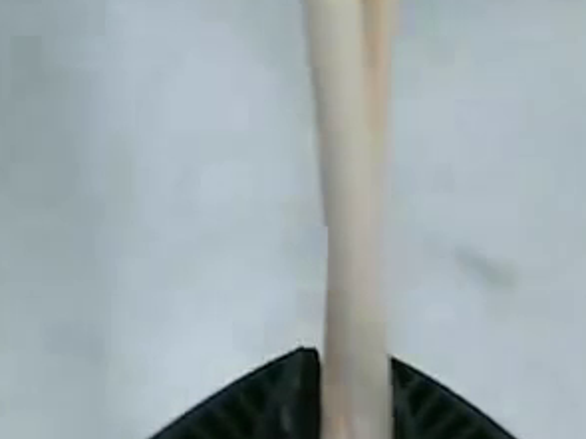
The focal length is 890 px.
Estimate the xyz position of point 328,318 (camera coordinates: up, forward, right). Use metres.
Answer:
(-0.016, 0.144, 0.006)

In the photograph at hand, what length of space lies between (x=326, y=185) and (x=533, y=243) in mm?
43

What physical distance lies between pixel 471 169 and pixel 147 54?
0.060 metres

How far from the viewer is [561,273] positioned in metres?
0.167

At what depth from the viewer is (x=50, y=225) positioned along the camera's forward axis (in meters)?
0.170

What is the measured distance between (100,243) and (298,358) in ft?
0.182

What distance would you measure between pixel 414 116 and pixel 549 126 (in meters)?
0.024

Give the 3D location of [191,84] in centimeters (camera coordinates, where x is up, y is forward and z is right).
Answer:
(2.3, 15.8, -1.7)

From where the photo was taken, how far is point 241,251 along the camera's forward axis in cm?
16.9

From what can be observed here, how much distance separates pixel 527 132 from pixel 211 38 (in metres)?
0.057

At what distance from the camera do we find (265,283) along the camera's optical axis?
0.560ft

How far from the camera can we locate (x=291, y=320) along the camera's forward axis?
173 millimetres

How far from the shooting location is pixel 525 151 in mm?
159

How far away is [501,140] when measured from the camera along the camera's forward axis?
6.24 inches

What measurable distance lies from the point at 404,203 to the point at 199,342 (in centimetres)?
4.9

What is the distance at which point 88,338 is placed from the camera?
0.581ft

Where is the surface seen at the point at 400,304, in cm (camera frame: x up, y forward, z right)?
(-1.6, 17.1, 2.1)

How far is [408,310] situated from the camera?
0.563 feet
